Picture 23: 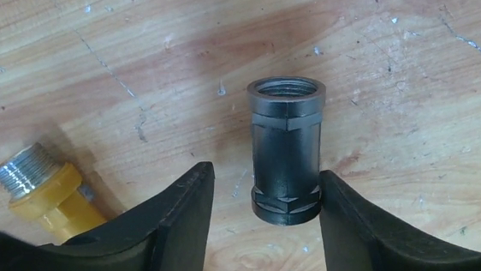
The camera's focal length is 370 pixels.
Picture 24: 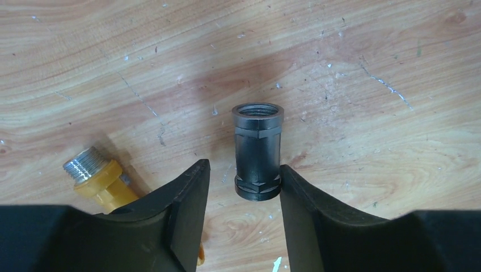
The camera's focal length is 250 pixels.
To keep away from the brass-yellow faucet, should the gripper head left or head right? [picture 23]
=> right
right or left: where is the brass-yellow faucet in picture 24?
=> left
